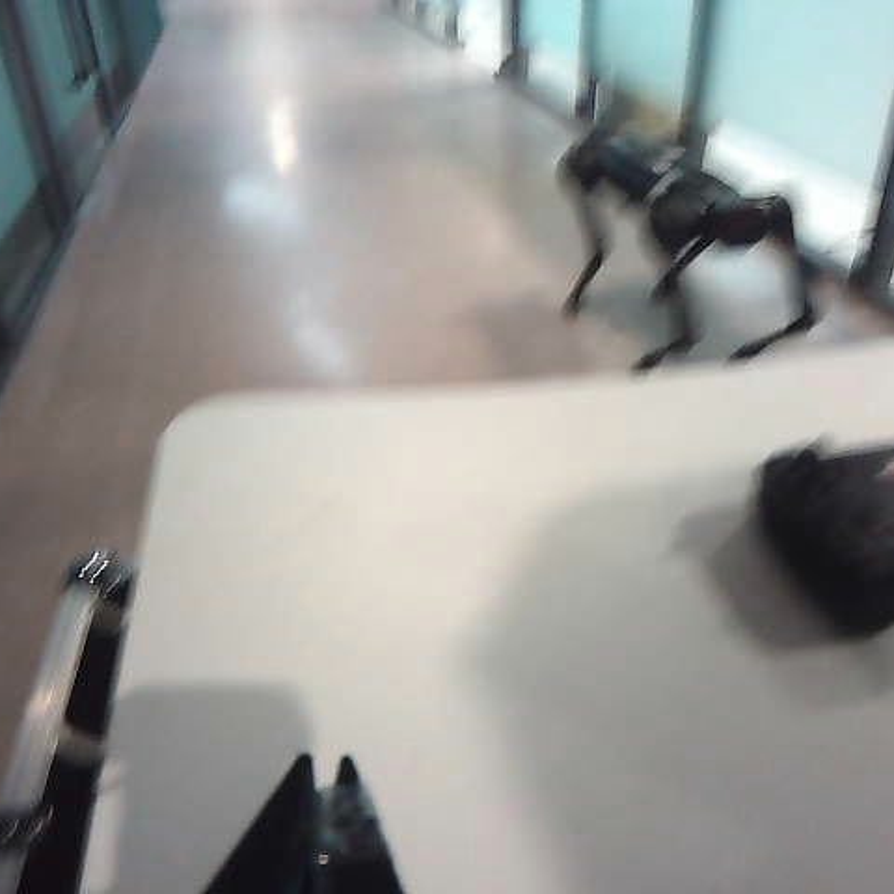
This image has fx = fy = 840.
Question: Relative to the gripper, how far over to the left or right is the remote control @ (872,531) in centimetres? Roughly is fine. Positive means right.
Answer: 23

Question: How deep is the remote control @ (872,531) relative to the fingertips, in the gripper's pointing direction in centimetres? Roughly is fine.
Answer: 27

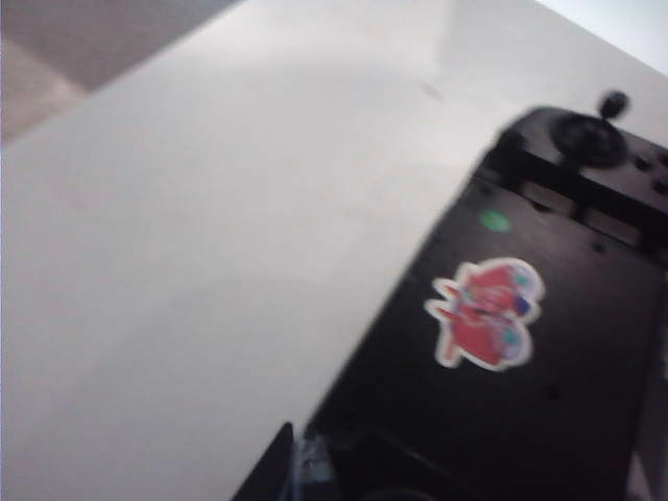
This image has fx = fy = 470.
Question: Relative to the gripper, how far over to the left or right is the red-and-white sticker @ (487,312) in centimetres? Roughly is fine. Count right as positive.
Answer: 6

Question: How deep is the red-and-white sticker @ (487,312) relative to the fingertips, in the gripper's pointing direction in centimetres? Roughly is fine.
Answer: 7

